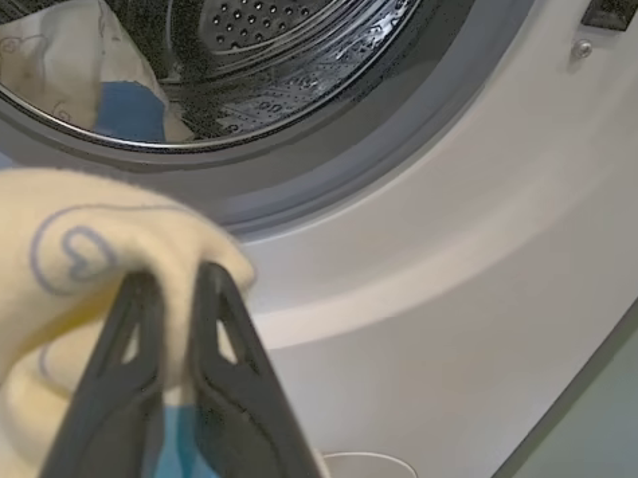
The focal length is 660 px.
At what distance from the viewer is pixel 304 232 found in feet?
1.29

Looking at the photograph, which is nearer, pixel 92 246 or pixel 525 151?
pixel 92 246

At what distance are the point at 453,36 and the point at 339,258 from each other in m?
0.15

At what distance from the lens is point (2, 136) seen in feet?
1.13

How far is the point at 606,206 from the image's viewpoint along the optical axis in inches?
14.97

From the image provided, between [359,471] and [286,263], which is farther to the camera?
[359,471]

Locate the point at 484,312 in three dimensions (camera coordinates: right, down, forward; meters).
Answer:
(0.096, 0.044, 0.426)

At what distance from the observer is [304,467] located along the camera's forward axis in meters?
0.07

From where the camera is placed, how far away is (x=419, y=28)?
0.35 meters

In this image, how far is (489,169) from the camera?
0.38 meters

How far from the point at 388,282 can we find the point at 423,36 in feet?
0.49

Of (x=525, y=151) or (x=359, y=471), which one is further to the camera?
(x=359, y=471)

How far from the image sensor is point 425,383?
0.47m

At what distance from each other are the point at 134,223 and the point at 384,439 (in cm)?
45.5

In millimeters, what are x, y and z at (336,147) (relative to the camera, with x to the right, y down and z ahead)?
(9, -50, 364)

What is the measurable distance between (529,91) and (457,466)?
0.32m

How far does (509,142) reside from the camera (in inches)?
14.46
